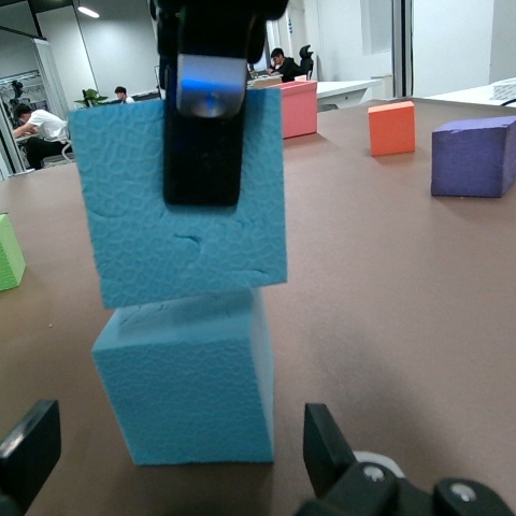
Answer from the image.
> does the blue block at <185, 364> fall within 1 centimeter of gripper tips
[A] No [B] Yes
[A] No
